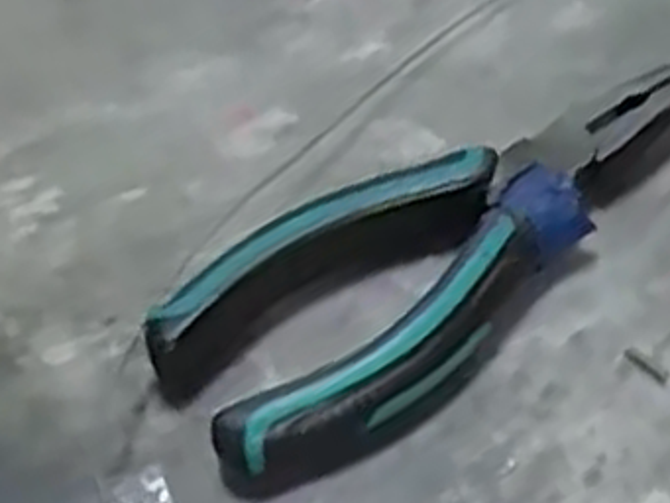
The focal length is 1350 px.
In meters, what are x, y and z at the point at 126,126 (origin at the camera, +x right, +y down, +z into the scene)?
(-0.054, -0.033, 0.359)

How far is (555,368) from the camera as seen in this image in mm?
294

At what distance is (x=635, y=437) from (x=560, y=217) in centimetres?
5.5

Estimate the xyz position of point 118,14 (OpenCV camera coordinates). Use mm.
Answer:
(-61, -67, 385)

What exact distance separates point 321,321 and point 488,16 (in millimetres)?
110

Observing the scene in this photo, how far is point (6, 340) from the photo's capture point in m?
0.315

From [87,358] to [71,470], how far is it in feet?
0.095

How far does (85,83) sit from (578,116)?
0.135 metres

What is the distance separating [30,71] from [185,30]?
0.143ft

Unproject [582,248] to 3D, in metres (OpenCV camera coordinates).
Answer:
(0.058, -0.001, 0.314)

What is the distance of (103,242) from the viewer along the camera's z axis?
1.086ft

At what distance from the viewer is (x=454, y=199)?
1.032 feet

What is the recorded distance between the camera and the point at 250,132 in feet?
1.149

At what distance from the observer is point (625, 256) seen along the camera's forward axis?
0.315 metres

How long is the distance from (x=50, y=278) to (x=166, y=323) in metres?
0.043

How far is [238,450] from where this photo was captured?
276 mm

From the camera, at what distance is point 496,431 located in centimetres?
28.6

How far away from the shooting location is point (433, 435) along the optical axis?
28.7 cm
